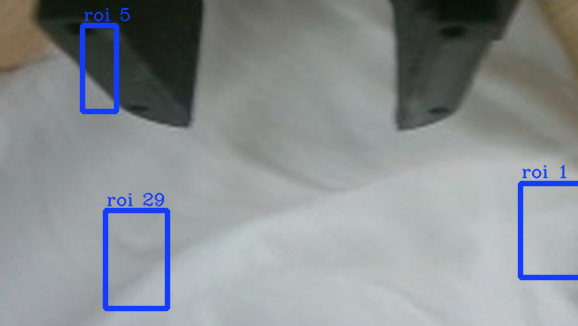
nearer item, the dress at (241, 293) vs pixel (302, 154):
Pixel (302, 154)
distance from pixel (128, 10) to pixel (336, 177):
4.9 in
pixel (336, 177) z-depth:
7.7 in
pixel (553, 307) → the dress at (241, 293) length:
4.7 in
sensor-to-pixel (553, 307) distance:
8.9 in
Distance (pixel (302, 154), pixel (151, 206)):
2.2 in
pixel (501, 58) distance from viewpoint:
6.5 in
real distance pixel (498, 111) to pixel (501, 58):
0.6 in
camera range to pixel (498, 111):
6.8 in
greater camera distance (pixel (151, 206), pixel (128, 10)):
Pixel (151, 206)
